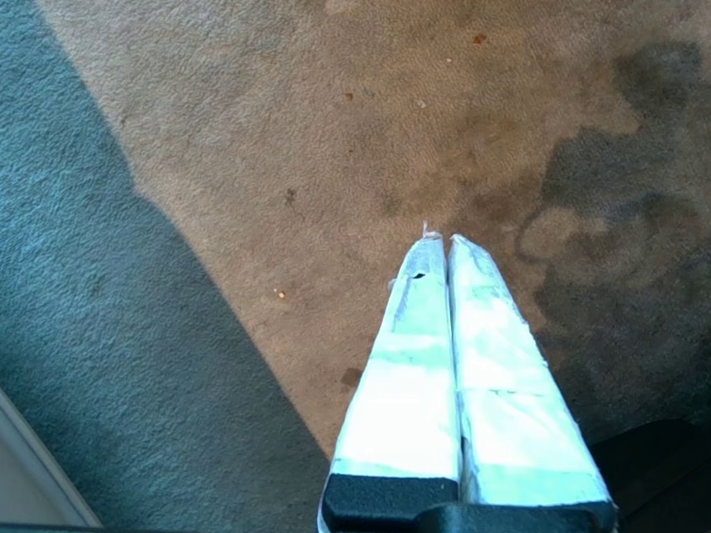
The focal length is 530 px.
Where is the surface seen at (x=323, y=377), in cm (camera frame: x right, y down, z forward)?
(-3.2, 11.5, 54.6)

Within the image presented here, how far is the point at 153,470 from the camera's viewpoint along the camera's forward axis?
23.38 inches

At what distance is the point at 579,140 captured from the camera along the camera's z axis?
469 mm

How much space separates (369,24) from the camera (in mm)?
470

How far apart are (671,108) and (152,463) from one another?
635 millimetres

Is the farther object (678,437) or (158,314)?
(158,314)

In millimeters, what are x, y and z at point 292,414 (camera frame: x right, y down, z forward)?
(-66, 157, 559)

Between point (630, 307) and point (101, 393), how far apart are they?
554 mm

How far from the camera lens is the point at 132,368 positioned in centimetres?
56.9

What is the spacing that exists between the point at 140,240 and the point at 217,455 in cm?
24.3

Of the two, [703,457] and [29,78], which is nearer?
[703,457]

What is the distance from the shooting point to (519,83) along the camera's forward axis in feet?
1.52

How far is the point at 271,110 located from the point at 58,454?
0.45 meters

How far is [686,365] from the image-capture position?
1.645 ft

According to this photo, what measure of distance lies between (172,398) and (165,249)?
16.0 centimetres

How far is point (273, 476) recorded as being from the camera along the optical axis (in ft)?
1.90

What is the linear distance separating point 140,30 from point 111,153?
116 mm

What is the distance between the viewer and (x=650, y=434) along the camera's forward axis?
474 mm

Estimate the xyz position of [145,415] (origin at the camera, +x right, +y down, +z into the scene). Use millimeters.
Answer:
(-224, 161, 579)

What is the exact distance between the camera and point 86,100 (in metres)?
0.51

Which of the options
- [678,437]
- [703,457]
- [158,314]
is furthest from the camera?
[158,314]

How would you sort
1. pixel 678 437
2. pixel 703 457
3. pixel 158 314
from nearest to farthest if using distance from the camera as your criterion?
pixel 703 457, pixel 678 437, pixel 158 314
